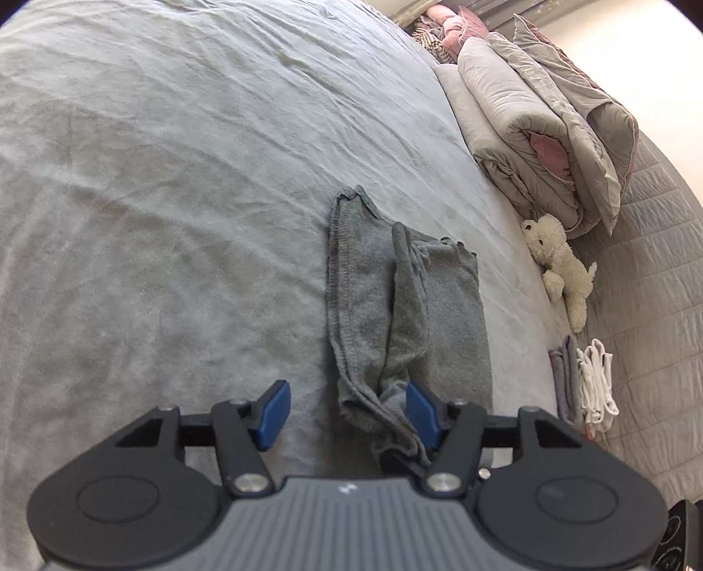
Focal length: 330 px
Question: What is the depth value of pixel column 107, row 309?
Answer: 4.8 in.

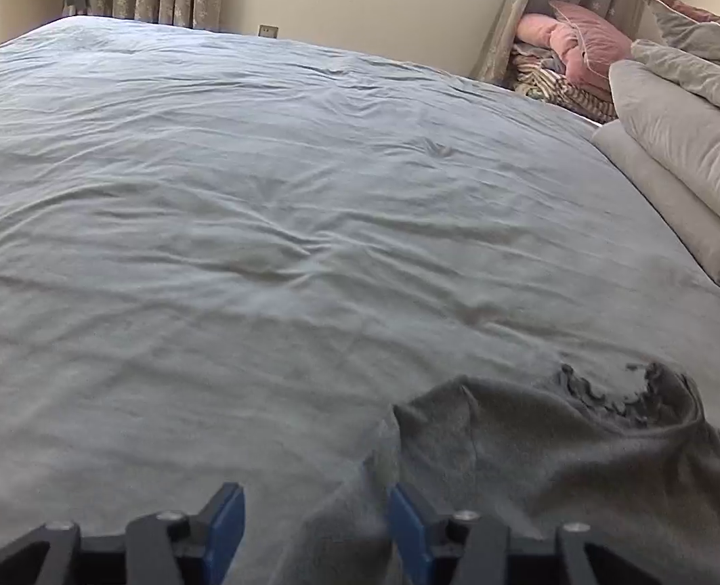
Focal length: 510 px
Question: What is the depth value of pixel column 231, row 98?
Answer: 29.2 in.

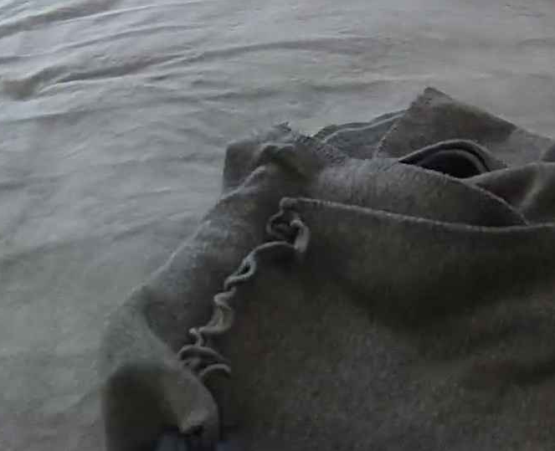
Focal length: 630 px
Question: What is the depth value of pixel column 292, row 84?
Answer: 14.1 in.

